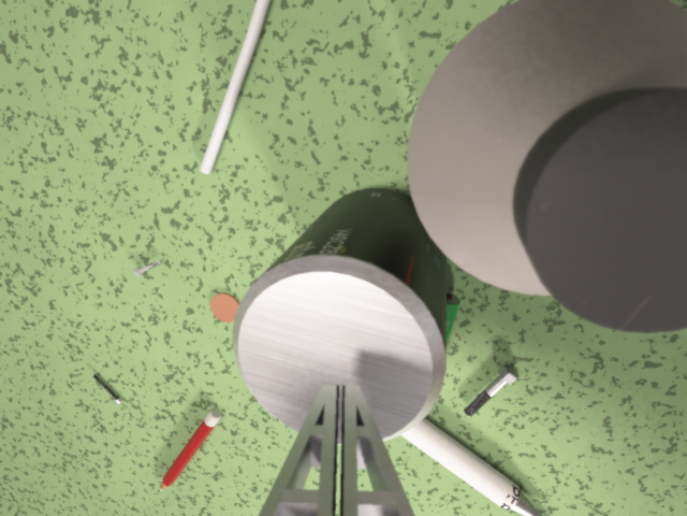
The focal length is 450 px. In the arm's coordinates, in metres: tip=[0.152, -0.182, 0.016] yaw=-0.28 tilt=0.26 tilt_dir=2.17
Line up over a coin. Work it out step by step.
Coin: at (224, 306)
Where the gripper would land: (354, 358)
Error right in the picture: about -0.101 m
Error up in the picture: about -0.049 m (measured parallel to the ground, though from here the point appears above the landing spot)
Picture right, in the arm's axes = (cos(yaw), sin(yaw)) = (cos(-0.28), sin(-0.28)) = (0.961, -0.276)
Picture up, in the arm's axes = (-sin(yaw), cos(yaw)) = (0.276, 0.961)
Move = error right * picture right + error up * picture up = -0.101 * (0.961, -0.276) + (-0.049) * (0.276, 0.961) = (-0.111, -0.019) m
Goal = tip + move = (0.152, -0.182) + (-0.111, -0.019) = (0.041, -0.201) m
Length of the move = sqrt((-0.111)^2 + (-0.019)^2) = 0.113 m
Lined up already (within 0.02 m)? 0.113 >= 0.02, so no
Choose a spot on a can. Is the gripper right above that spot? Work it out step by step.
Can: at (350, 315)
Where the gripper would land: (354, 358)
Error right in the picture: about -0.001 m
Error up in the picture: about 0.015 m
Picture right, in the arm's axes = (cos(yaw), sin(yaw)) = (cos(-0.28), sin(-0.28)) = (0.961, -0.276)
Picture up, in the arm's axes = (-sin(yaw), cos(yaw)) = (0.276, 0.961)
Move = error right * picture right + error up * picture up = -0.001 * (0.961, -0.276) + 0.015 * (0.276, 0.961) = (0.003, 0.015) m
Goal = tip + move = (0.152, -0.182) + (0.003, 0.015) = (0.155, -0.167) m
Length of the move = sqrt(0.003^2 + 0.015^2) = 0.015 m
Lined up (within 0.02 m)? 0.015 < 0.02, so yes
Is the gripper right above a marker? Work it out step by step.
Marker: at (469, 468)
Where the gripper would land: (354, 358)
Error right in the picture: about 0.056 m
Error up in the picture: about -0.130 m
Picture right, in the arm's axes = (cos(yaw), sin(yaw)) = (cos(-0.28), sin(-0.28)) = (0.961, -0.276)
Picture up, in the arm's axes = (-sin(yaw), cos(yaw)) = (0.276, 0.961)
Move = error right * picture right + error up * picture up = 0.056 * (0.961, -0.276) + (-0.130) * (0.276, 0.961) = (0.018, -0.140) m
Goal = tip + move = (0.152, -0.182) + (0.018, -0.140) = (0.170, -0.322) m
Length of the move = sqrt(0.018^2 + (-0.140)^2) = 0.141 m
Lined up (within 0.02 m)? 0.141 >= 0.02, so no
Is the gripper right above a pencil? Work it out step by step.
Pencil: at (191, 447)
Where the gripper would land: (354, 358)
Error right in the picture: about -0.133 m
Error up in the picture: about -0.163 m
Picture right, in the arm's axes = (cos(yaw), sin(yaw)) = (cos(-0.28), sin(-0.28)) = (0.961, -0.276)
Picture up, in the arm's axes = (-sin(yaw), cos(yaw)) = (0.276, 0.961)
Move = error right * picture right + error up * picture up = -0.133 * (0.961, -0.276) + (-0.163) * (0.276, 0.961) = (-0.173, -0.120) m
Goal = tip + move = (0.152, -0.182) + (-0.173, -0.120) = (-0.021, -0.302) m
Length of the move = sqrt((-0.173)^2 + (-0.120)^2) = 0.211 m
Lined up (within 0.02 m)? 0.211 >= 0.02, so no
